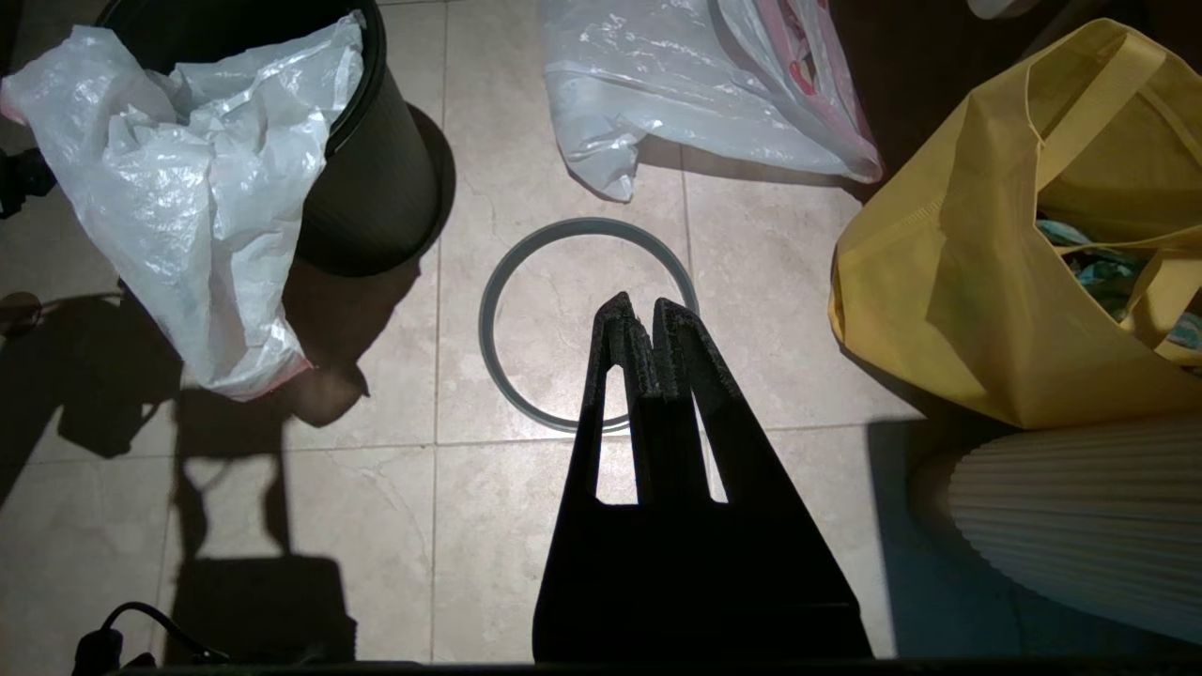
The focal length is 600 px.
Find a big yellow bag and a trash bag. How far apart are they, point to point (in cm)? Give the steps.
Big yellow bag: at (965, 311), depth ≈ 52.7 cm
Trash bag: at (719, 76), depth ≈ 69.2 cm
Difference across the image ≈ 33.6 cm
Depth difference = 69.2 − 52.7 = 16.5 cm
Total distance = √(difference across the image² + depth difference²) = √(33.6² + 16.5²) = 37.4 cm
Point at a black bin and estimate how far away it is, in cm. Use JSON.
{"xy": [373, 195], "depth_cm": 57.1}
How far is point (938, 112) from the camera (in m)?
0.728
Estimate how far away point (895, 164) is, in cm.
71.4
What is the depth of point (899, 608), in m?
0.607
